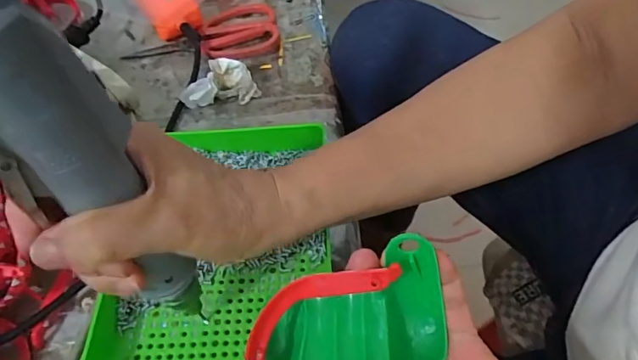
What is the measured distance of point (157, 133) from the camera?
0.23m

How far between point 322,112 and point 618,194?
0.845 ft

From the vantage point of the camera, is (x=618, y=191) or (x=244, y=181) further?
(x=618, y=191)

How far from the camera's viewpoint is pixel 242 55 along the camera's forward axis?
485mm

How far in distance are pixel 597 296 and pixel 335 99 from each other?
268mm

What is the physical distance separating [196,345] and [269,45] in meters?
0.31

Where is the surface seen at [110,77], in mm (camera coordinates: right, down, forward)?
(-184, -90, 420)

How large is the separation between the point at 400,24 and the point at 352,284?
0.890ft

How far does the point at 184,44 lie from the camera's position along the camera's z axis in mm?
515

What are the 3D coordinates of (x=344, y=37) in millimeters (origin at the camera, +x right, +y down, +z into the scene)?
(23, -133, 445)

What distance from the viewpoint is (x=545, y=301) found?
487 millimetres

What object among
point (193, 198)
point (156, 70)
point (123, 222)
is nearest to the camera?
point (123, 222)

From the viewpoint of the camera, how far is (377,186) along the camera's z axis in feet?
0.87

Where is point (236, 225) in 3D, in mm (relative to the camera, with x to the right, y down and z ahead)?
(-40, 22, 229)

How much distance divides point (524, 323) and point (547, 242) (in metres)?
0.11

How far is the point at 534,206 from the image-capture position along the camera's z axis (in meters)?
0.41

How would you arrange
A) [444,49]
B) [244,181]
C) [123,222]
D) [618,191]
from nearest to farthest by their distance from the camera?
[123,222]
[244,181]
[618,191]
[444,49]

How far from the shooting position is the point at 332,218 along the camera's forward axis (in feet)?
0.86

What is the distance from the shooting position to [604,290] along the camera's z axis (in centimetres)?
33.6

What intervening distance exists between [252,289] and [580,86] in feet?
0.78

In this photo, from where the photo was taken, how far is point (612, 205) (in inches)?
15.41

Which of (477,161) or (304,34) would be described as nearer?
(477,161)

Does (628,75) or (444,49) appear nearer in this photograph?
(628,75)
